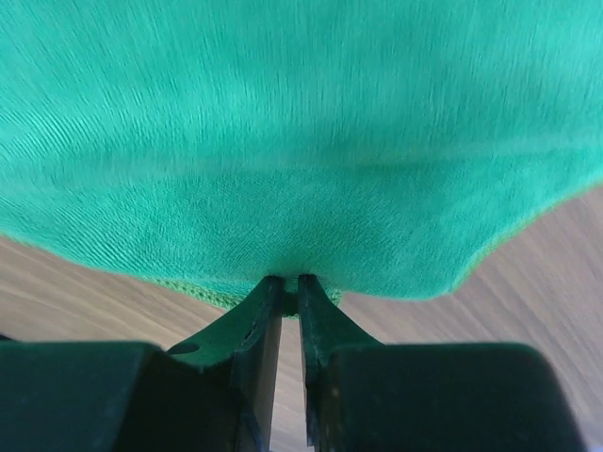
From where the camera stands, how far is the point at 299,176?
11.9 cm

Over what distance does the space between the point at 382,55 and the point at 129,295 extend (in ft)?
0.438

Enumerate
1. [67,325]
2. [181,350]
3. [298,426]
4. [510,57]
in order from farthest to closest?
[298,426], [67,325], [510,57], [181,350]

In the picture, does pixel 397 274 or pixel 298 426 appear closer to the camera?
pixel 397 274

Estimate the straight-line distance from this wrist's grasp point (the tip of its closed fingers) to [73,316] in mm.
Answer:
102

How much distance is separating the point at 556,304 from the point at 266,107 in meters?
0.156

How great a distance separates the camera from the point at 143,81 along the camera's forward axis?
0.319 ft

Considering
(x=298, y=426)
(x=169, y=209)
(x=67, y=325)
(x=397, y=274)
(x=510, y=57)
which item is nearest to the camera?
(x=510, y=57)

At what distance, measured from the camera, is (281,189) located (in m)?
0.121

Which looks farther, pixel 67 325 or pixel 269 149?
pixel 67 325

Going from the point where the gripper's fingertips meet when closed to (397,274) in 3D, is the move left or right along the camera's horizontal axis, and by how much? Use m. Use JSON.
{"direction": "right", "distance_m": 0.041}

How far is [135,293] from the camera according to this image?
0.510 ft

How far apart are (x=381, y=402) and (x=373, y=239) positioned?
0.345 ft

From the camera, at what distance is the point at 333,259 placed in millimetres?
140

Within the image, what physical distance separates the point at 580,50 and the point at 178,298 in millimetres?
159

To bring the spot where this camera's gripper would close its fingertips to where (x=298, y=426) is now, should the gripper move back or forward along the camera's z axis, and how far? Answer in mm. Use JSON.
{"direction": "forward", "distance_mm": 91}

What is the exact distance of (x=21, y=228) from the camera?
0.121 m

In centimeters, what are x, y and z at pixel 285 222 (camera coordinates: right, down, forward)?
(-0.6, -0.2, 12.8)

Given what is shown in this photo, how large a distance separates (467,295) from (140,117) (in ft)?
0.471

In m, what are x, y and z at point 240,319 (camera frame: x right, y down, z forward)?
(-0.015, 0.022, 0.092)

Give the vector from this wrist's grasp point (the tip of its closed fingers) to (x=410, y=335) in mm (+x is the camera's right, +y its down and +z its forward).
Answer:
(57, 32, 30)

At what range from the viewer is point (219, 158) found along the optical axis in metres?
0.112

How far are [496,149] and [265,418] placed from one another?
0.338ft

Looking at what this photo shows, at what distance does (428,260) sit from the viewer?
5.46 inches

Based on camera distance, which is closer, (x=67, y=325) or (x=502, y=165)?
(x=502, y=165)

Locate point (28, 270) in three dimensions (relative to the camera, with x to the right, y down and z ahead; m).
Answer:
(-0.108, 0.016, 0.144)

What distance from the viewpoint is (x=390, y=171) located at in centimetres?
11.7
